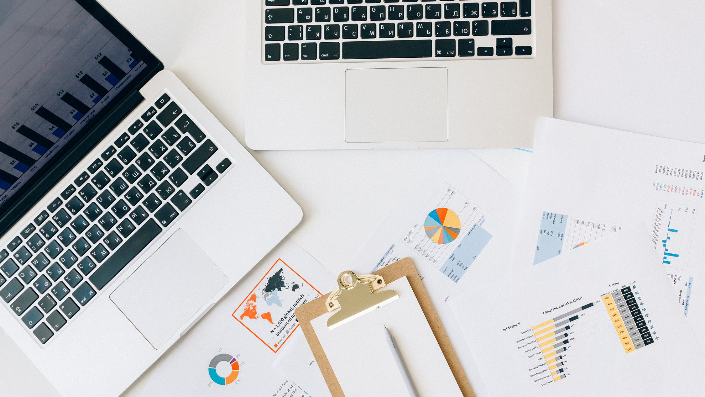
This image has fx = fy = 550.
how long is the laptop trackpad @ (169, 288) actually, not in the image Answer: 0.105 meters, roughly.
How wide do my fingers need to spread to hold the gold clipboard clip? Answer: Just about 0.068 meters.
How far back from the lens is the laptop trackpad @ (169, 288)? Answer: That's 0.579 meters.
